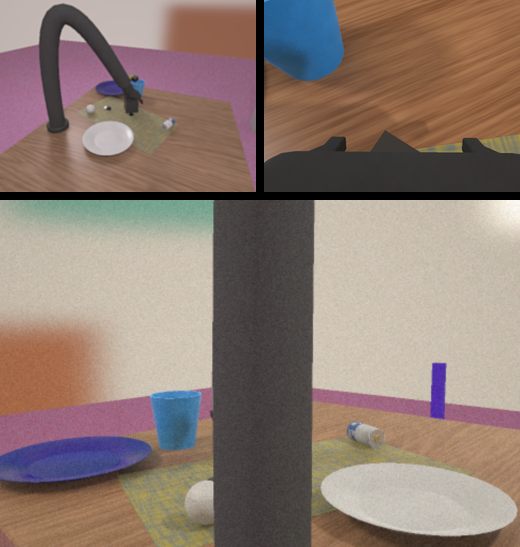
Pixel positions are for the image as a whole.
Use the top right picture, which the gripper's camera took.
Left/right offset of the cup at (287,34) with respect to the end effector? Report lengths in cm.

Something like 7.1 centimeters to the left.

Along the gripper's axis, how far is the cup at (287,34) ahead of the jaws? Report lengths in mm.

Roughly 15 millimeters.

